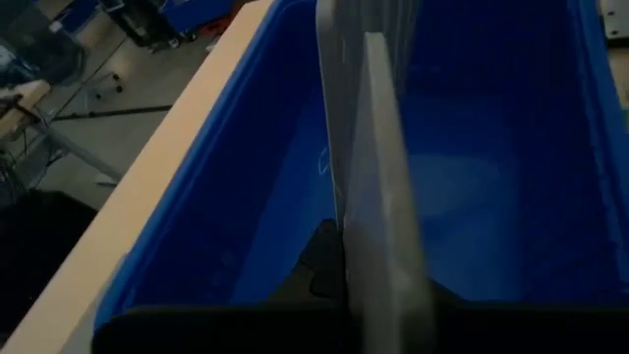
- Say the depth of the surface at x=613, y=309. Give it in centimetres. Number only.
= 3.6
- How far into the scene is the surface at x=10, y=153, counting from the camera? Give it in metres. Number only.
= 1.697
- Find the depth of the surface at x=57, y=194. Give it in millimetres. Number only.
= 1452
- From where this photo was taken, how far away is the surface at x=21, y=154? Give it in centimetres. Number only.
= 173.6
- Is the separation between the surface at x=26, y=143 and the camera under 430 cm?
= Yes
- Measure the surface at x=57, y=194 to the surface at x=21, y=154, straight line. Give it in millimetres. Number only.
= 557
